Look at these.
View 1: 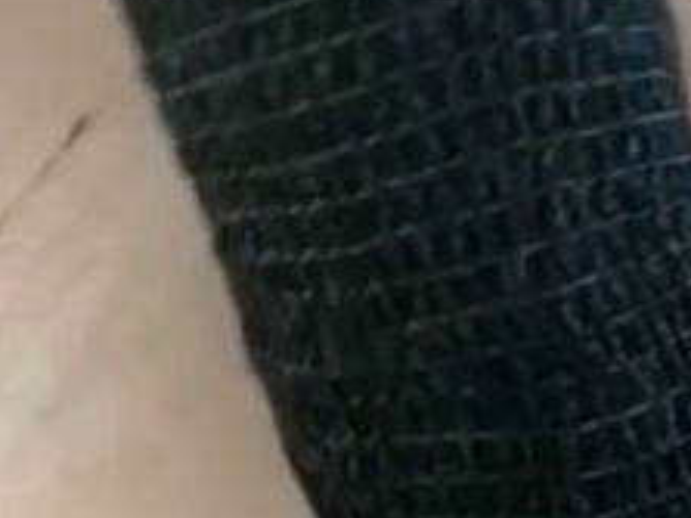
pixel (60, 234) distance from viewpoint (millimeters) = 114
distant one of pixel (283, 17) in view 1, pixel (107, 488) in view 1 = pixel (107, 488) in view 1
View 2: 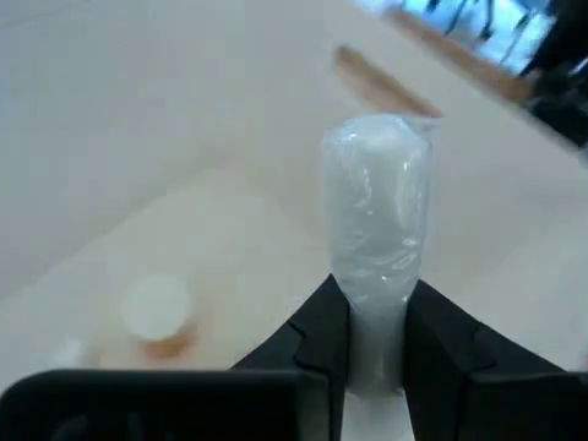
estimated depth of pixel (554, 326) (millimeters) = 168
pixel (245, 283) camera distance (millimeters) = 358
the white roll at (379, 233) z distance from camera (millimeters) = 86
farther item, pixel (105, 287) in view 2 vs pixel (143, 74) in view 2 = pixel (105, 287) in view 2
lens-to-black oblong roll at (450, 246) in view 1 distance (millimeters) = 66
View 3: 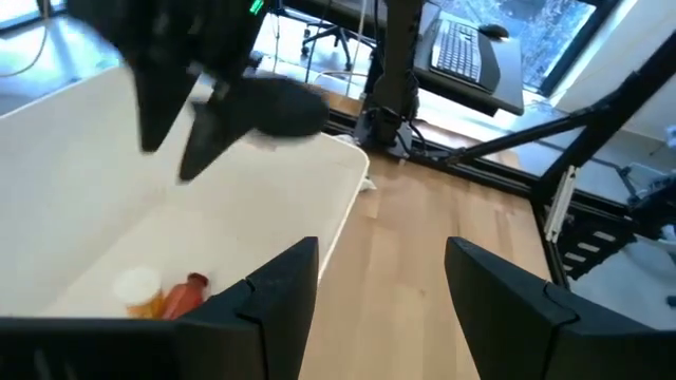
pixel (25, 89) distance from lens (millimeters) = 1752
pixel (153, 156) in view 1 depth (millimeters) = 111
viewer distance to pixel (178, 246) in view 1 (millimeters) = 112
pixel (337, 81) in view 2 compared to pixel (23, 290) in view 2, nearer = pixel (337, 81) in view 2
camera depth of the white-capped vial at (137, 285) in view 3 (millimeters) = 367
